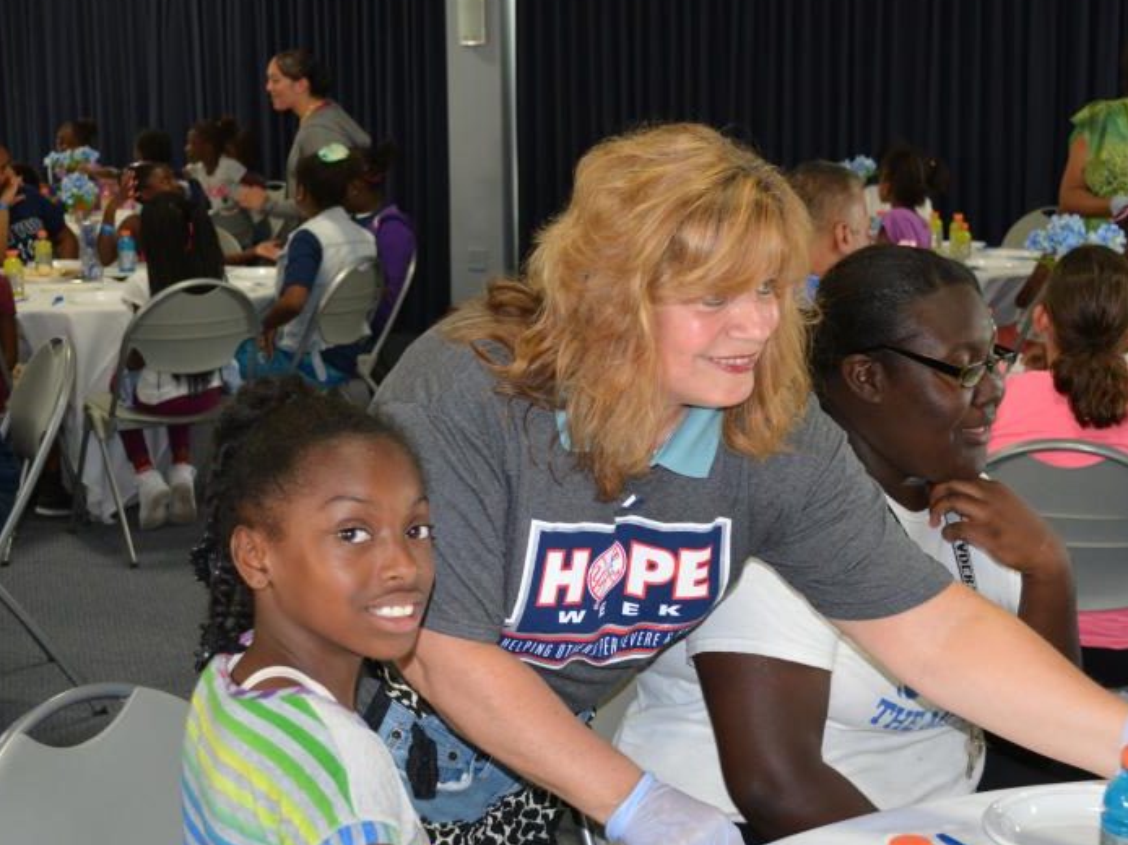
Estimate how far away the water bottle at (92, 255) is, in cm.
656.2
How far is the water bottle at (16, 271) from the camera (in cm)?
624.6
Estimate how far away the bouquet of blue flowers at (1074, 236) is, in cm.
466.4
